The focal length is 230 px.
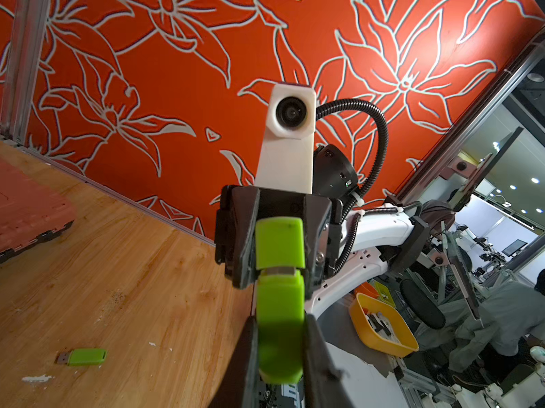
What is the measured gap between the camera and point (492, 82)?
1.868 ft

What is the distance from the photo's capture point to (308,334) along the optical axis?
3.21 inches

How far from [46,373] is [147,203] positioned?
469 millimetres

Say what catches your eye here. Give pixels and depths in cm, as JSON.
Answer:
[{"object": "silver metal plug", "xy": [278, 271], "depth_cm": 9.0}, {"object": "lime green plastic USB drive", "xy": [280, 328], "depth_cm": 8.7}, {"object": "matching green cover", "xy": [280, 241], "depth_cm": 9.2}]

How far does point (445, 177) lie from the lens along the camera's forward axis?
66.5 centimetres

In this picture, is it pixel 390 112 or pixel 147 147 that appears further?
pixel 147 147

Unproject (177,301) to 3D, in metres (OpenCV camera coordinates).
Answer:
(-0.202, 0.195, 0.505)

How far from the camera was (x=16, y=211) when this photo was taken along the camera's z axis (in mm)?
407

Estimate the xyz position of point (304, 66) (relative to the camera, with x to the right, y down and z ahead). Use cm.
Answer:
(8.2, -32.9, 57.1)

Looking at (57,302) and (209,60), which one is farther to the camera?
(209,60)

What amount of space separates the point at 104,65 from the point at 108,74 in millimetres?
19

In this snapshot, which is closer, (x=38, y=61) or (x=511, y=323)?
(x=38, y=61)

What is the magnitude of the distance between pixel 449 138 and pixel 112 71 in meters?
0.918

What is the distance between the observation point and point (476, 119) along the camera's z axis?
1.921 feet

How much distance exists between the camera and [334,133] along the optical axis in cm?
64.1

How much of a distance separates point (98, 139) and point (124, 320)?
1.582 ft

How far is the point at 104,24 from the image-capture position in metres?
0.540

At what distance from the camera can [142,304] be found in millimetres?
462
